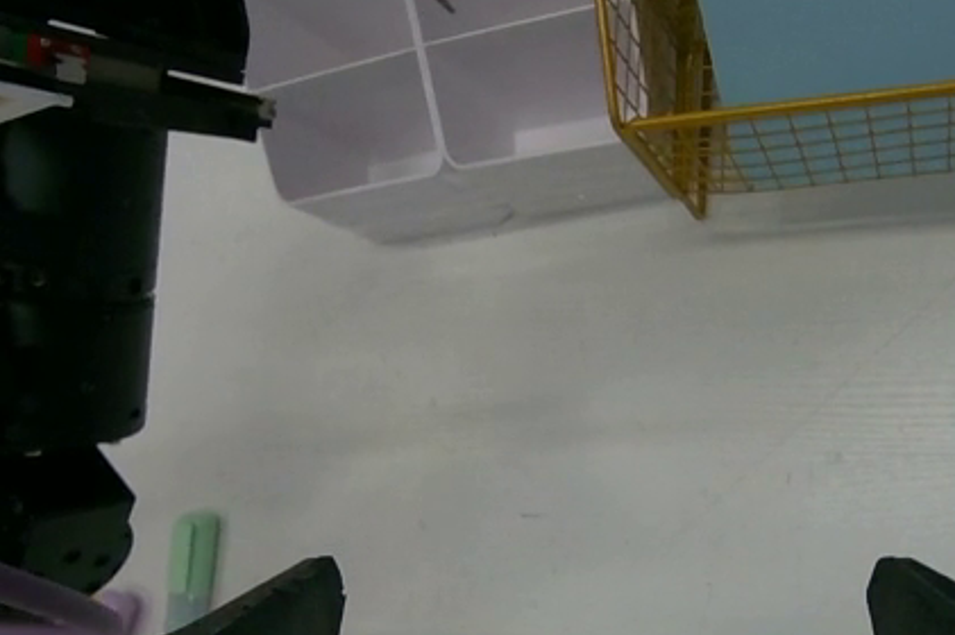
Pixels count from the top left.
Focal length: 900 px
Q1. left or right to line up w/ the white compartmented organizer near x=348, y=35?
(A) left
(B) right
A1. (A) left

Q2. How far to go forward till I'm level with the white compartmented organizer near x=348, y=35?
(A) 66 cm
(B) 37 cm
A2. (B) 37 cm

